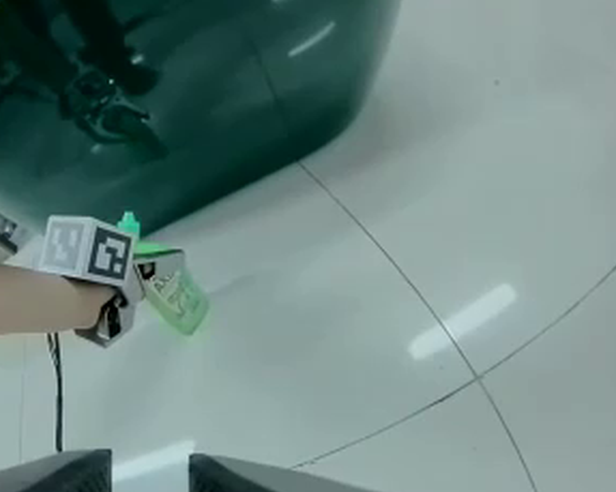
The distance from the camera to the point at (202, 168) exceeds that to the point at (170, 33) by 21.6 centimetres.
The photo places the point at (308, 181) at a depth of 67.2 centimetres.
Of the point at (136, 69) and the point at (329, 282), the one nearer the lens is the point at (136, 69).
